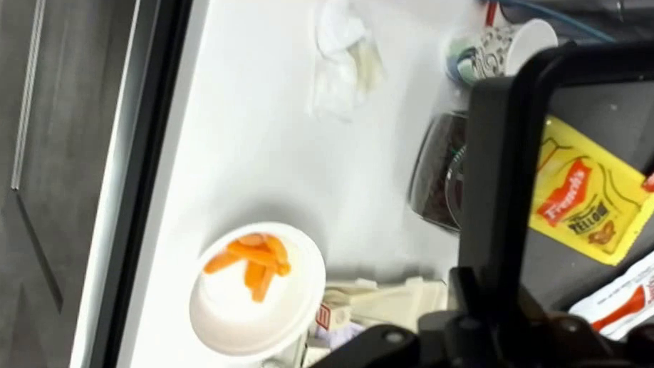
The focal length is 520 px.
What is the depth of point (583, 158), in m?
0.19
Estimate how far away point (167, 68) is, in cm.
42.2
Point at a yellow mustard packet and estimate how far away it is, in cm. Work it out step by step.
Pixel: (593, 206)
Edges: (553, 238), (608, 152)
Size in pixels = √((608 - 553)² + (238 - 152)²) = 102 px
Actual size ≈ 3.8 cm
Distance from the camera = focal length · actual size / size in pixels = 520 · 3.8 / 102 = 19.4 cm
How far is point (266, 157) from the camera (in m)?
0.49
